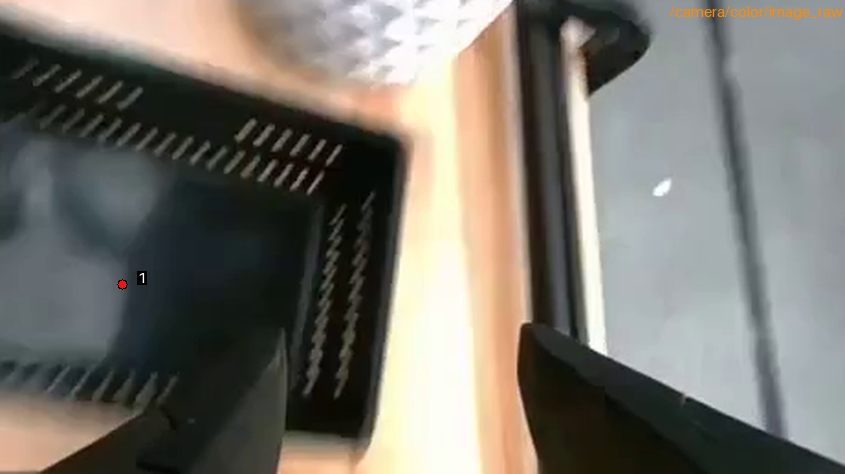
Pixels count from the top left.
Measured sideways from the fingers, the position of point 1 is 10 centimeters to the left.
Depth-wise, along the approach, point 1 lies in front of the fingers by 11 centimeters.
